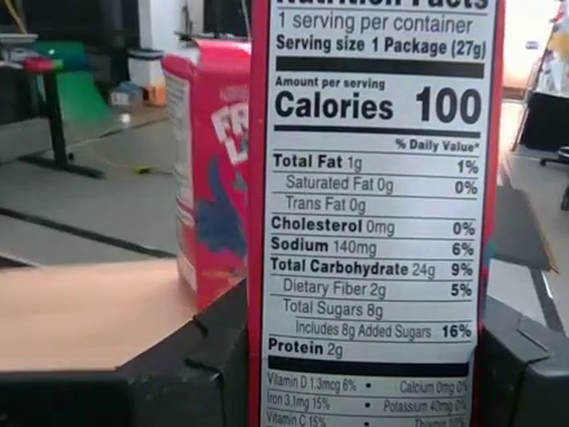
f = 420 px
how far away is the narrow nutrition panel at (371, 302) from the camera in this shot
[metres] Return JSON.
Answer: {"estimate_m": 0.07}
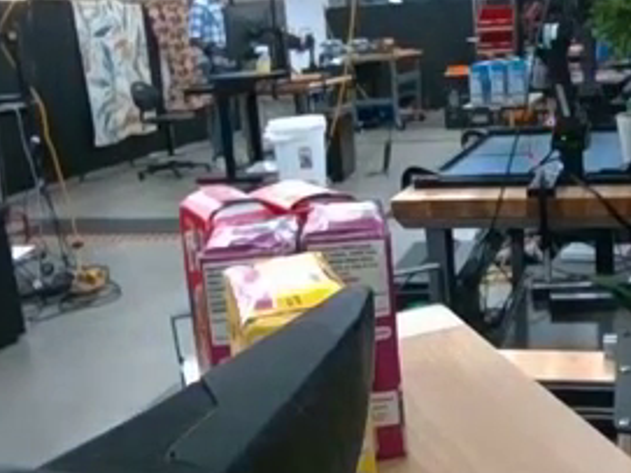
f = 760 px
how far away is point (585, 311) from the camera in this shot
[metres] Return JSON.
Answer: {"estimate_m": 2.45}
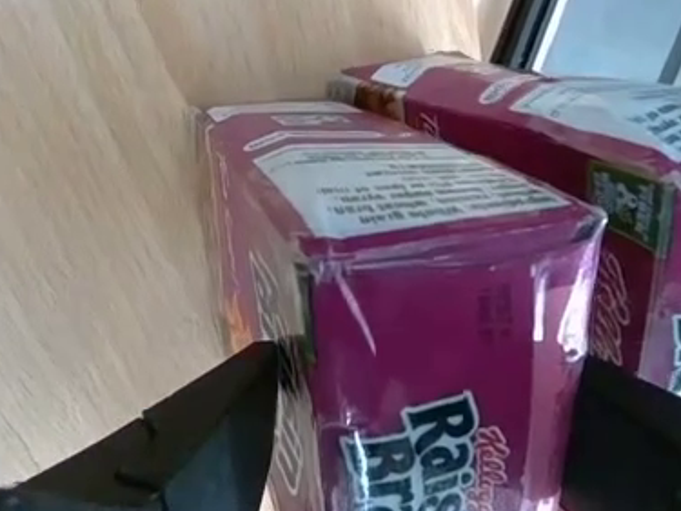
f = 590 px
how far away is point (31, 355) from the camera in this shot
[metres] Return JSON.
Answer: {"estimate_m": 0.17}
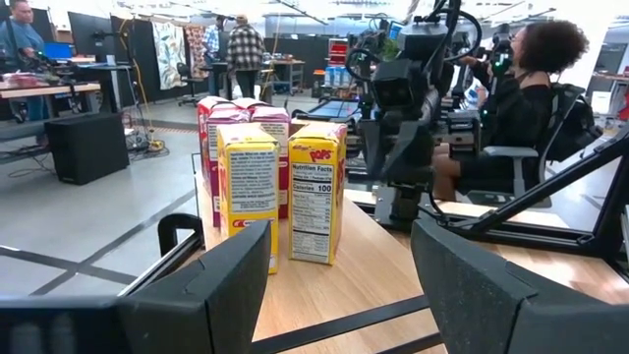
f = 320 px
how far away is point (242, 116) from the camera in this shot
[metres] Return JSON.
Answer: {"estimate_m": 0.33}
